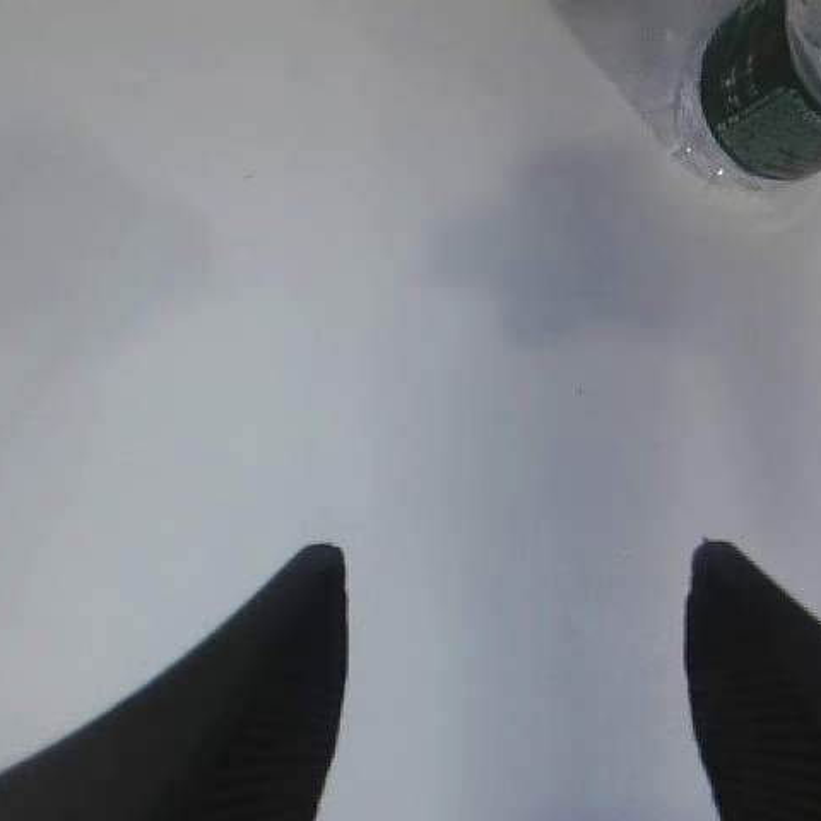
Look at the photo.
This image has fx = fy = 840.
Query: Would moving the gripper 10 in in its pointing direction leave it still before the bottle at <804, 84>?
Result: No.
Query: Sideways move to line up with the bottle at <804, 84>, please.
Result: 80 mm to the right.
